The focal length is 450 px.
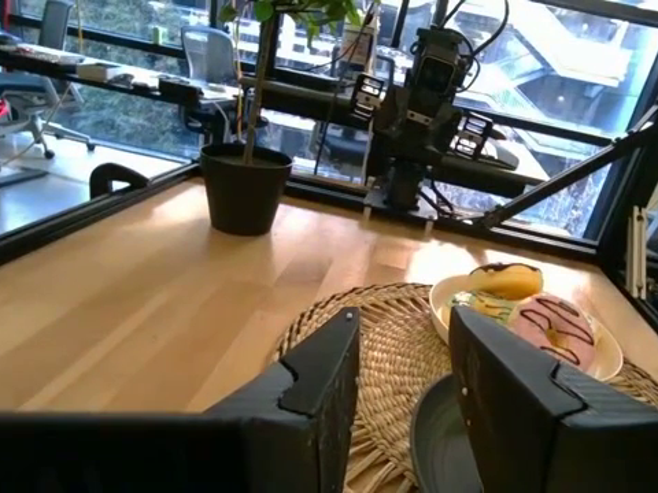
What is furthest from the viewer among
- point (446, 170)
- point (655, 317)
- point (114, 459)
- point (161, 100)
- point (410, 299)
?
point (161, 100)

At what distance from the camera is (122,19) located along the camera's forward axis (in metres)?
3.229

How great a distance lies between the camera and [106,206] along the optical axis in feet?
1.930

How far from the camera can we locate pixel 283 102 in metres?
1.064

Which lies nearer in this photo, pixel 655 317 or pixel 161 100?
pixel 655 317

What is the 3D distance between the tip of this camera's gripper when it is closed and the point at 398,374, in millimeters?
278

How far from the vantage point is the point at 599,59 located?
3089 mm

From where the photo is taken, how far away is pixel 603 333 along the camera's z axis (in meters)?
0.431

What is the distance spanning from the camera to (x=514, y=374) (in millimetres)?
69

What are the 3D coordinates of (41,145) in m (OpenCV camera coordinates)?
(-2.056, -0.724, 3.364)

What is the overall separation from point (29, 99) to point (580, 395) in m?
4.005

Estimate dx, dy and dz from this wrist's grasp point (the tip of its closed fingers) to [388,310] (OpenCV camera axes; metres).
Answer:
(0.045, 0.048, 0.364)

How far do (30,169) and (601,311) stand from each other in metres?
3.593

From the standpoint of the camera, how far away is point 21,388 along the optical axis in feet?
1.014

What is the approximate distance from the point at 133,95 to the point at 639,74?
3.379m

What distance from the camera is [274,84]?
1.061 metres

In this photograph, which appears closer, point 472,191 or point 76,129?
point 472,191

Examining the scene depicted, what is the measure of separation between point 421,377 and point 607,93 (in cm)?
366.3

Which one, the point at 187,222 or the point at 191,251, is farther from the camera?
the point at 187,222

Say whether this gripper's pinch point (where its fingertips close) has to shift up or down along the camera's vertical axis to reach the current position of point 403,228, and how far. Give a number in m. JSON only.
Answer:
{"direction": "up", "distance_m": 0.051}

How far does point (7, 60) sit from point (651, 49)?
3942 mm

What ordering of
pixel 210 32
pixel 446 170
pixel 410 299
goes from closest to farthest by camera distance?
pixel 410 299 → pixel 446 170 → pixel 210 32

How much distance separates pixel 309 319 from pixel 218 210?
22.6cm

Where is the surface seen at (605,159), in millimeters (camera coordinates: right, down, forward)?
(429, -135, 652)

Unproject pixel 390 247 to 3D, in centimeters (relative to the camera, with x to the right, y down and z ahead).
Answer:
(9.0, 0.1, 64.4)

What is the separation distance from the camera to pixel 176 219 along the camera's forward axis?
1.987ft

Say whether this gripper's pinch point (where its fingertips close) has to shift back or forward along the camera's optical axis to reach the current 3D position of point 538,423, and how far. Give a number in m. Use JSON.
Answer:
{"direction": "back", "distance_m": 0.046}
